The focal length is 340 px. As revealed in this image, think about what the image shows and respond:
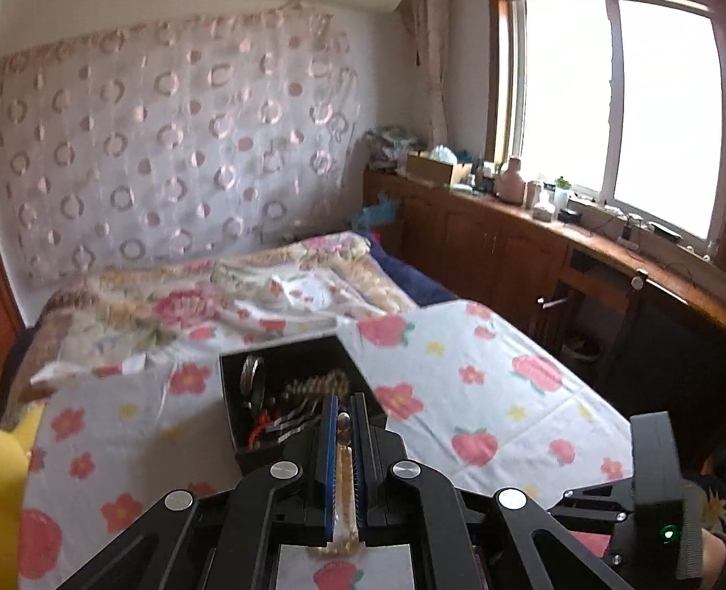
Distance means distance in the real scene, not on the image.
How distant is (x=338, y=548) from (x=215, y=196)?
79.20 inches

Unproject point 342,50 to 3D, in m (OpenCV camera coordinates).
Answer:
(-0.106, -1.606, 1.797)

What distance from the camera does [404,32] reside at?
1927 millimetres

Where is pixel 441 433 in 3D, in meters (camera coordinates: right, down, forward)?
(0.082, 0.139, 0.318)

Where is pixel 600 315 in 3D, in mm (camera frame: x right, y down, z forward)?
(1175, 76, 1379)

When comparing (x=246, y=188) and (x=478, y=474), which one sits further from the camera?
(x=246, y=188)

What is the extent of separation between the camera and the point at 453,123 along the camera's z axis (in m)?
2.011

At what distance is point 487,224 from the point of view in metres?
1.540

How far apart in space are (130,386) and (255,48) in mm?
2009

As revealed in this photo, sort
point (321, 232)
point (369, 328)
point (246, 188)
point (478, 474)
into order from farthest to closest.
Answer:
point (321, 232)
point (246, 188)
point (369, 328)
point (478, 474)

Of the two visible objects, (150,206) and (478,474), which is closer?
(478,474)

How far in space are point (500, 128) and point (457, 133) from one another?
0.326 meters

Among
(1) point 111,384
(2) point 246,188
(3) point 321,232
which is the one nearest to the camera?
(1) point 111,384

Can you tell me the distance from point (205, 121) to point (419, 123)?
4.613 feet

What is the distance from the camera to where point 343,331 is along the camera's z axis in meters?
0.470

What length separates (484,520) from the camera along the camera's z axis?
0.062 m

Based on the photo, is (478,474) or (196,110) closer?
(478,474)

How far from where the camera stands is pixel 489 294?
5.290ft

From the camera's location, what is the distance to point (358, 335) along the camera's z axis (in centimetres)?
46.3

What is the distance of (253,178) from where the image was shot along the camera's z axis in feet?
6.296

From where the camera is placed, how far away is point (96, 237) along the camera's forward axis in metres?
1.505

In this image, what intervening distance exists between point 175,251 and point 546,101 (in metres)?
2.400

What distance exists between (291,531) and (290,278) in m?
1.190
